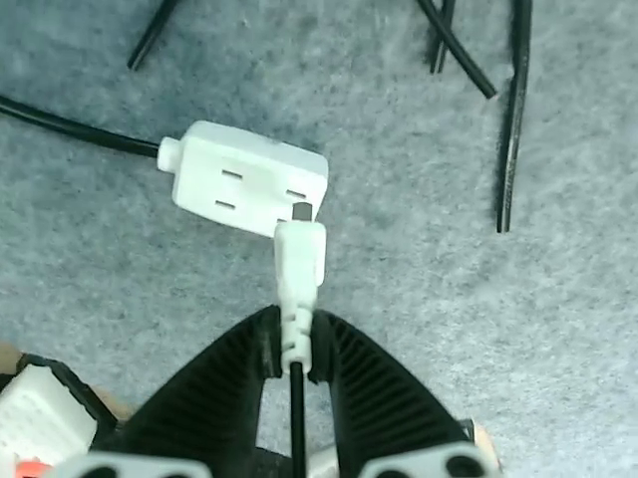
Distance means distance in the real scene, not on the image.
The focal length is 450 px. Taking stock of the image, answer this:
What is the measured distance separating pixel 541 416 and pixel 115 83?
0.28 meters

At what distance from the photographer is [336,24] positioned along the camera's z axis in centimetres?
13.9

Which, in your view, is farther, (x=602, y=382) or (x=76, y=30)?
(x=602, y=382)

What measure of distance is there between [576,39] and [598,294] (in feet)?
0.40

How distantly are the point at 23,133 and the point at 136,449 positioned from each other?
0.12 metres

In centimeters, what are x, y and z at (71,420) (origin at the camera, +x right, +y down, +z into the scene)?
(-13.0, 9.0, 22.4)

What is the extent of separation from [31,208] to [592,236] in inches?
8.85

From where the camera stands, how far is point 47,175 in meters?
0.16

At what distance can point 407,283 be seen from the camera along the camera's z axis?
0.20 metres

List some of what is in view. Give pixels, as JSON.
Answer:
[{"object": "black cord", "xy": [75, 125]}]

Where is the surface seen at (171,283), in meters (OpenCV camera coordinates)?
(-0.068, 0.018, 0.193)

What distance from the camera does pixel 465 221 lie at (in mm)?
184

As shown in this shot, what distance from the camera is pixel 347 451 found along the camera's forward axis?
8.4 centimetres

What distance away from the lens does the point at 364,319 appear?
212 millimetres

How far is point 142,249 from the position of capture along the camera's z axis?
0.597 ft

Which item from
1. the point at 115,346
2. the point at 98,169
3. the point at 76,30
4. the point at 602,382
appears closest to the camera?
the point at 76,30

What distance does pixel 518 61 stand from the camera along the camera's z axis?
5.77 inches

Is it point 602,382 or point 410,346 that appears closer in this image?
point 410,346
